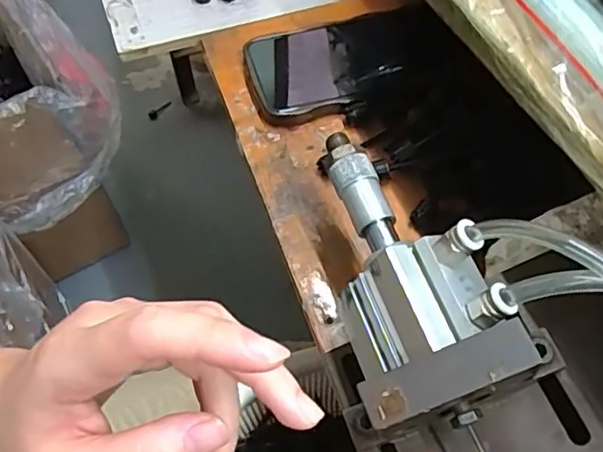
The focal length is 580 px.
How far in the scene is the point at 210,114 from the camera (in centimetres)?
131.3

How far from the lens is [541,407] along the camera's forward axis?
279 millimetres

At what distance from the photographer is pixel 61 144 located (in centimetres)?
84.2

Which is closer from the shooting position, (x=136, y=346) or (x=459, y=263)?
(x=136, y=346)

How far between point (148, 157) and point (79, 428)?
1.191 m

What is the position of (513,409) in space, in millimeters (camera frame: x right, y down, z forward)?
(102, 89, 282)

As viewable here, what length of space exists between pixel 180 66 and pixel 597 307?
1.092 metres

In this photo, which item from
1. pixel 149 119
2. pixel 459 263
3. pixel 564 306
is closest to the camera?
pixel 459 263

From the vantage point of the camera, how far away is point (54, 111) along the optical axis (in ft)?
2.618

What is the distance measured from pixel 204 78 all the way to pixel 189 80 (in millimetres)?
92

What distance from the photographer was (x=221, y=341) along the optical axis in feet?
0.561

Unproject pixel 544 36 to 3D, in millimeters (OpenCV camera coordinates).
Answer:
(109, -86, 260)

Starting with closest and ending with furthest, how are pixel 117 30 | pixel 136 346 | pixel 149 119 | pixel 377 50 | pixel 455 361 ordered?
pixel 136 346
pixel 455 361
pixel 117 30
pixel 377 50
pixel 149 119

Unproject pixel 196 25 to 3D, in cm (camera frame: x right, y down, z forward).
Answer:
(-8.6, -16.3, 46.5)

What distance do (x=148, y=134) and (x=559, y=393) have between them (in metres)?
1.188

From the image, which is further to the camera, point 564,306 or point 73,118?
point 73,118

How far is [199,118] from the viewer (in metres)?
1.316

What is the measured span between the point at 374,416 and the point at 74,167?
30.49 inches

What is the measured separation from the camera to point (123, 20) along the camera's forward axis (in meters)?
0.465

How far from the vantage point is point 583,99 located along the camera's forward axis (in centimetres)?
24.3

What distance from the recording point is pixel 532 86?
0.255 metres

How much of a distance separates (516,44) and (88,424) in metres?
0.242

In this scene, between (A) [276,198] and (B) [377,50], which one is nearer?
(A) [276,198]
